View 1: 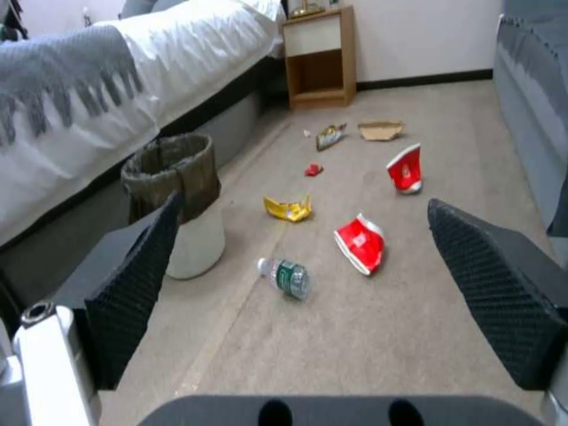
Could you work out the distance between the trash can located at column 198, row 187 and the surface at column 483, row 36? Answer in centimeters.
178.3 cm
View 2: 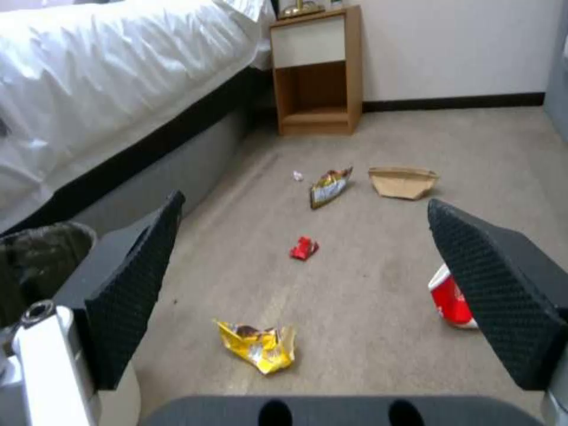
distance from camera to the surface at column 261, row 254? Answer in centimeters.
82.5 cm
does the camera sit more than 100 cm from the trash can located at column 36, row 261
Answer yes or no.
no
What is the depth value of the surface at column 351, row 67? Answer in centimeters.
136.1 cm
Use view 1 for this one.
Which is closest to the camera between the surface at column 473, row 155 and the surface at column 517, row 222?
the surface at column 517, row 222
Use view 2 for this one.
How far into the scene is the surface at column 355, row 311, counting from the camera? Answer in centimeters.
61.7 cm
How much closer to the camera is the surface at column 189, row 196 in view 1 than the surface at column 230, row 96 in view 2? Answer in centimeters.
53.0 cm
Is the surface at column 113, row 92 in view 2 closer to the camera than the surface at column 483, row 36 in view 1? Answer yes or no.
yes
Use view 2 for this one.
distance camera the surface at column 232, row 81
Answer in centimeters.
125.1 cm
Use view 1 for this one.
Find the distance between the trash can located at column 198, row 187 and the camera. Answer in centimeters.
74.8 cm
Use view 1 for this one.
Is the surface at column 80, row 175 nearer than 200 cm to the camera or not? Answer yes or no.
yes
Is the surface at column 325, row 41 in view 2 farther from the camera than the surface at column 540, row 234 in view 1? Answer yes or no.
yes
